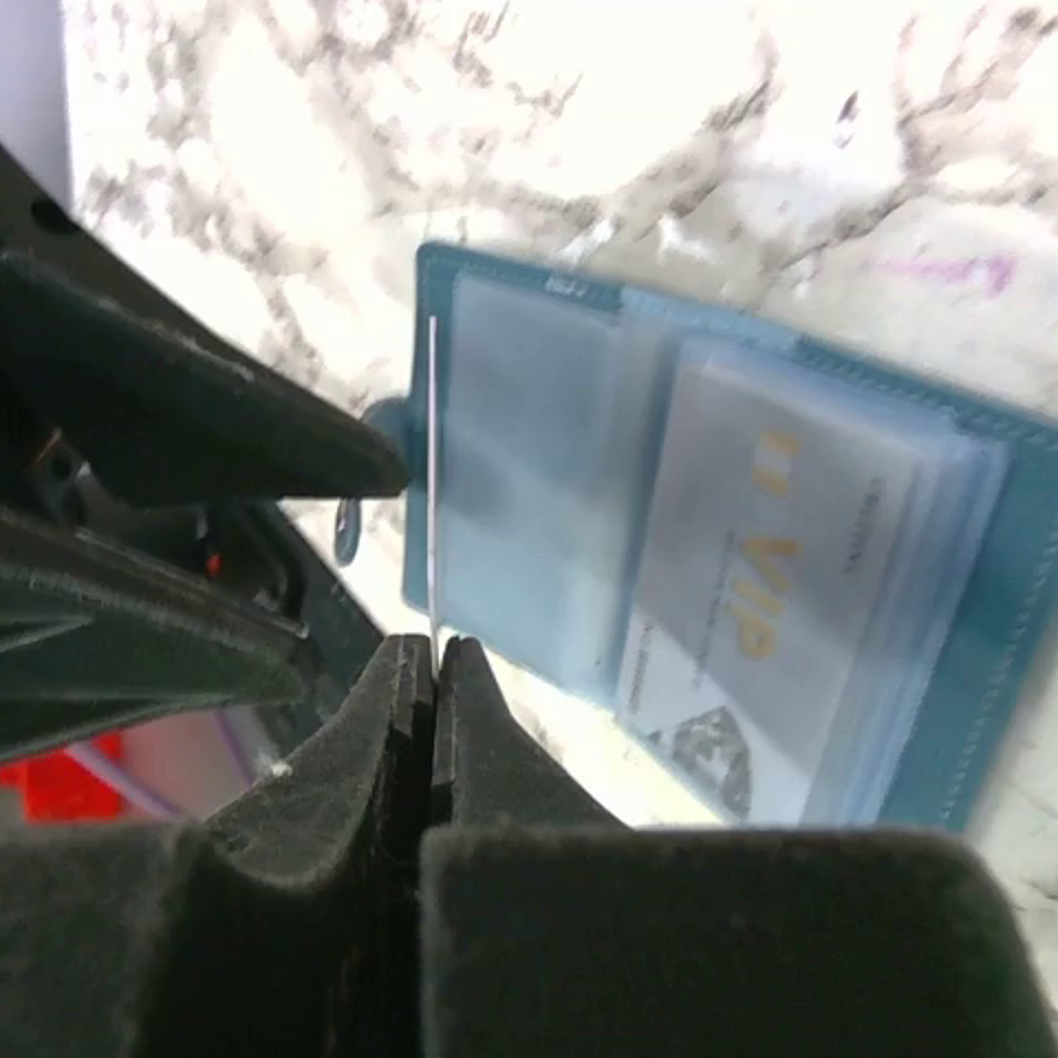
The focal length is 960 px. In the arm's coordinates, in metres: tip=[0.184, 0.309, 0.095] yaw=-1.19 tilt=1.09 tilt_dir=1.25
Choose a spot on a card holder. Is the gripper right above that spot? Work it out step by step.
Card holder: pixel (763, 534)
Where the gripper would land: (743, 577)
Gap right in the picture ≈ 0.005 m
Gap up in the picture ≈ 0.010 m
Picture right, in the arm's axes = (cos(yaw), sin(yaw)) = (cos(-1.19), sin(-1.19)) = (0.372, -0.928)
Picture up, in the arm's axes = (-sin(yaw), cos(yaw)) = (0.928, 0.372)
Move = gap right * picture right + gap up * picture up = 0.005 * (0.372, -0.928) + 0.010 * (0.928, 0.372) = (0.011, -0.001) m
New position = tip + move = (0.184, 0.309) + (0.011, -0.001) = (0.195, 0.308) m
Distance to move = sqrt(0.011^2 + (-0.001)^2) = 0.011 m
Lined up (within 0.02 m)? 0.011 < 0.02, so yes
